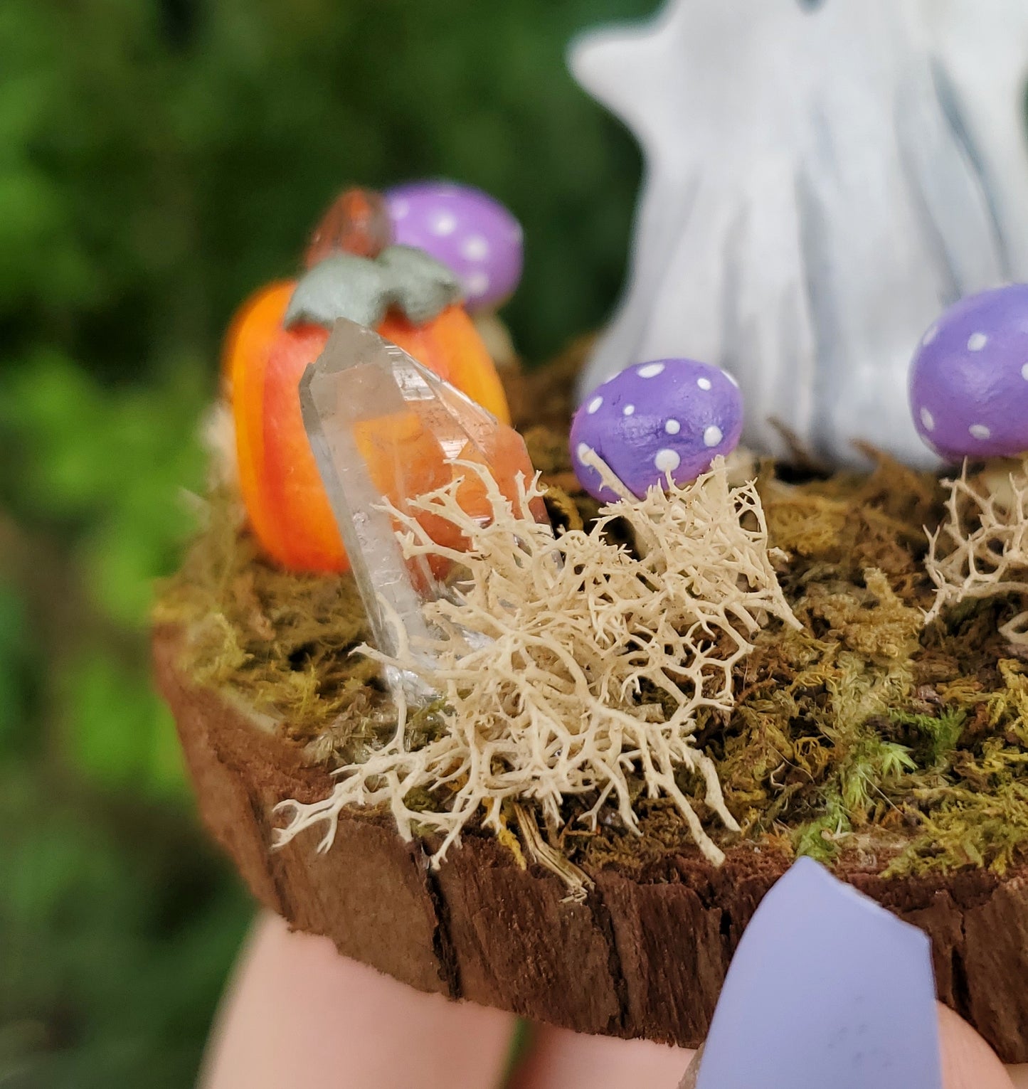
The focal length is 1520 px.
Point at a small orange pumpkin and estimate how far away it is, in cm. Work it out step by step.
Position in the image: (282, 424)
Edge pixels: (243, 498), (449, 306)
Size in pixels = sqrt((449 - 243)**2 + (498 - 306)**2) = 282 px
True size ~ 1.9 cm
Distance from the camera = focal length * true size / size in pixels = 1520 * 1.9 / 282 = 10.2 cm
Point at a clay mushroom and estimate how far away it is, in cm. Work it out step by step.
Position in the image: (464, 247)
Edge pixels: (420, 182), (514, 360)
Size in pixels = sqrt((514 - 420)**2 + (360 - 182)**2) = 201 px
True size ~ 1.7 cm
Distance from the camera = focal length * true size / size in pixels = 1520 * 1.7 / 201 = 12.9 cm
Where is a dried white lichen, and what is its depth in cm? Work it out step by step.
Position in the image: (575, 659)
Edge pixels: (283, 842), (762, 528)
Size in pixels = sqrt((762 - 283)**2 + (842 - 528)**2) = 573 px
True size ~ 3.3 cm
Distance from the camera = focal length * true size / size in pixels = 1520 * 3.3 / 573 = 8.8 cm
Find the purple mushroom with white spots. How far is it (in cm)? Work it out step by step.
Position in the image: (656, 425)
Edge pixels: (573, 459), (738, 392)
Size in pixels = sqrt((738 - 573)**2 + (459 - 392)**2) = 178 px
True size ~ 1.1 cm
Distance from the camera = focal length * true size / size in pixels = 1520 * 1.1 / 178 = 9.4 cm
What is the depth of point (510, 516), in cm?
8.7
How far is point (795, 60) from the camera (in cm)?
11.6
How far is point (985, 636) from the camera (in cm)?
9.4
